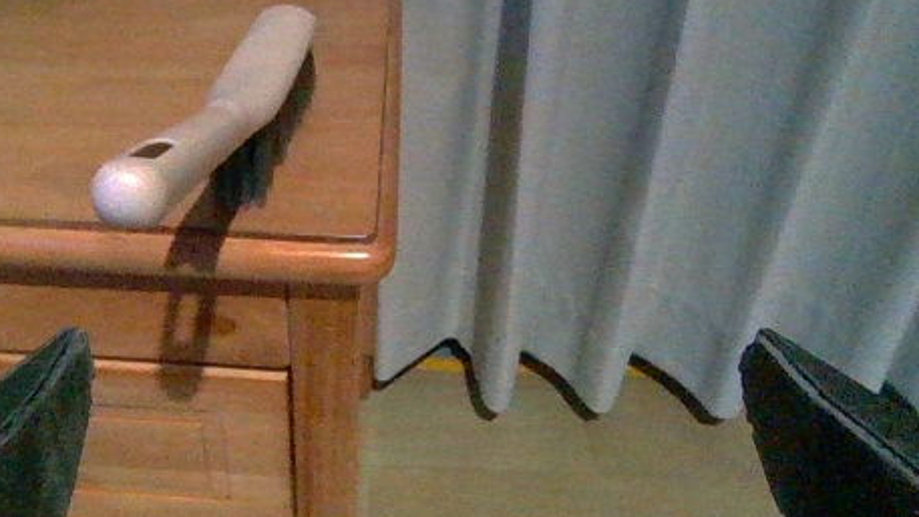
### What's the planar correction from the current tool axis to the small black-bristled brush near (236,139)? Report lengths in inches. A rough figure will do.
left by 2; down by 4

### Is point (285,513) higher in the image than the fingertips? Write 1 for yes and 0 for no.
0

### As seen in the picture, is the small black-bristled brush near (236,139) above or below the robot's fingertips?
above

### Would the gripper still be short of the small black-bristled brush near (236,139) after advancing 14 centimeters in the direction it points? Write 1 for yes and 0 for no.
1

